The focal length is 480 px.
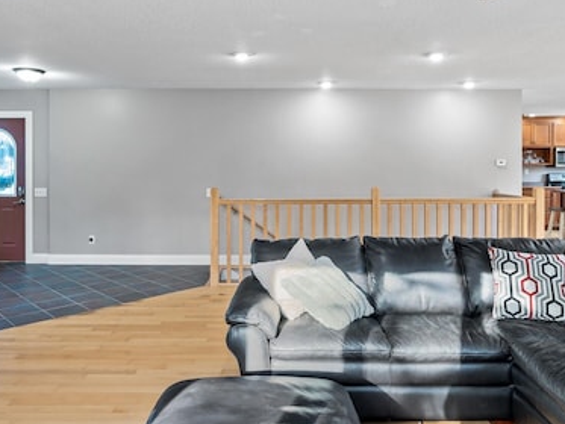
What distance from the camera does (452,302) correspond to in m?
3.19

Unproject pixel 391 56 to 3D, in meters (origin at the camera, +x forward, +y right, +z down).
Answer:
(4.74, 1.12, -1.59)

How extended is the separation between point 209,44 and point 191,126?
8.42 ft

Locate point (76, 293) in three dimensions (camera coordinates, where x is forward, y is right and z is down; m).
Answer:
(5.47, -2.28, 0.88)

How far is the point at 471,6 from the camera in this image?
3252 millimetres

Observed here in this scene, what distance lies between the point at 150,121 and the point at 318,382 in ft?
17.6

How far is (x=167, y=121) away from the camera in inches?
268

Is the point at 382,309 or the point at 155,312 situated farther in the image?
the point at 155,312

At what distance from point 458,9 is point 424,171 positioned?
374 cm

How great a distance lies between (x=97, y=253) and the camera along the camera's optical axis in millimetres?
6999

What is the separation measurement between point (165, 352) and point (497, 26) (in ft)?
12.1

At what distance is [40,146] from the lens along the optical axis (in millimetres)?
6845

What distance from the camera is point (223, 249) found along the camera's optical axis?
6886mm

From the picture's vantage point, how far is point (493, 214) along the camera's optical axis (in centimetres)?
667

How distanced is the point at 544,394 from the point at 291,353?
4.11 feet

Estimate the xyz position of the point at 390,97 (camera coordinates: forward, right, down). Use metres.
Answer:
(6.75, 1.55, -1.66)

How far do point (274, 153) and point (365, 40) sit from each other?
291 cm

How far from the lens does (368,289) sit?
10.8ft

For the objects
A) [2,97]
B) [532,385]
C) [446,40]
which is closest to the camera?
[532,385]

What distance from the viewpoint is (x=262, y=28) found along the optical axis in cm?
379

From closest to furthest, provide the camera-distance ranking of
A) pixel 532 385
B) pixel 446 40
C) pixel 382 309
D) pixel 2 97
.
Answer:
pixel 532 385
pixel 382 309
pixel 446 40
pixel 2 97

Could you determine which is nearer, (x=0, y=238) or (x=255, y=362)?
(x=255, y=362)

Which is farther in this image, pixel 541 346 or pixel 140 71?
pixel 140 71
